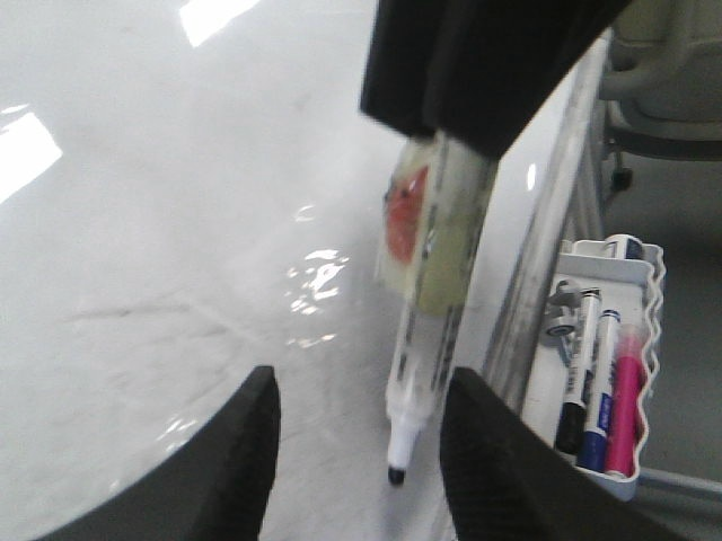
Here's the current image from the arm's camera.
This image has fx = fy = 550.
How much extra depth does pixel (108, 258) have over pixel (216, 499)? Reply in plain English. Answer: 12.0 cm behind.
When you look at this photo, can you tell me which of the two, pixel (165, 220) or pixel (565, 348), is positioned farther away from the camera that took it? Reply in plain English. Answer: That would be pixel (565, 348).
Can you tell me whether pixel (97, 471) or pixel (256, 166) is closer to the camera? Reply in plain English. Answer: Looks like pixel (97, 471).
